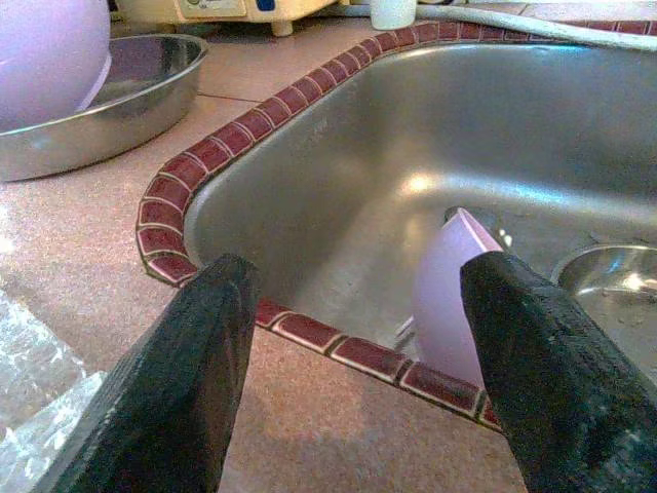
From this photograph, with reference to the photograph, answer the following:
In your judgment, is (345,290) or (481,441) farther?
(345,290)

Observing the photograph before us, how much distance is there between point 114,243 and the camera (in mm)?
163

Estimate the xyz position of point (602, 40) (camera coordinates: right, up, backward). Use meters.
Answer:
(0.194, 0.142, -0.292)

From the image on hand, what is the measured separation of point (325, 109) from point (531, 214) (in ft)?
0.678

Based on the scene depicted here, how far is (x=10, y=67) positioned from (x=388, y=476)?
0.246 metres

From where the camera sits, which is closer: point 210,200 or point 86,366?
point 86,366

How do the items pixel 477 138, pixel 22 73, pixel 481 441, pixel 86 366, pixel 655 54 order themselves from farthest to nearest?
pixel 477 138 → pixel 655 54 → pixel 22 73 → pixel 86 366 → pixel 481 441

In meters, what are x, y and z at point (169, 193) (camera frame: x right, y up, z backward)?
(-0.074, 0.022, -0.192)

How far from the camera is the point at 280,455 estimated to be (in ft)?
0.306

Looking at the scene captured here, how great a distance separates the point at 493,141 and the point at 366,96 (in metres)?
0.124

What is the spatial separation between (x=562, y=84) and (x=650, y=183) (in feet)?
0.352

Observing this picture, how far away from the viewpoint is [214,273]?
86 millimetres

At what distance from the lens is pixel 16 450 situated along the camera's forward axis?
10.0cm

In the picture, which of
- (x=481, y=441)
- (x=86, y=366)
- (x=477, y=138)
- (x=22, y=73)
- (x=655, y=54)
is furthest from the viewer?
(x=477, y=138)

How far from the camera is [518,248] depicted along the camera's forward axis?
346mm

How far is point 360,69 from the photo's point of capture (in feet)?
1.069

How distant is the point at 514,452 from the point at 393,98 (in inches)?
12.45

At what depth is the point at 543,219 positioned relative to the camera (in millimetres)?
359

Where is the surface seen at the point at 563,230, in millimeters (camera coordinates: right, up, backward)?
(199, 9, -348)

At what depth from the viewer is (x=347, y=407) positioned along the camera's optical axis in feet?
0.330

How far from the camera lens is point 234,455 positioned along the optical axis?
94 mm

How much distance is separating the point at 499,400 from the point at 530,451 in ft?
0.046

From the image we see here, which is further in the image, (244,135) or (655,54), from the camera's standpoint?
(655,54)
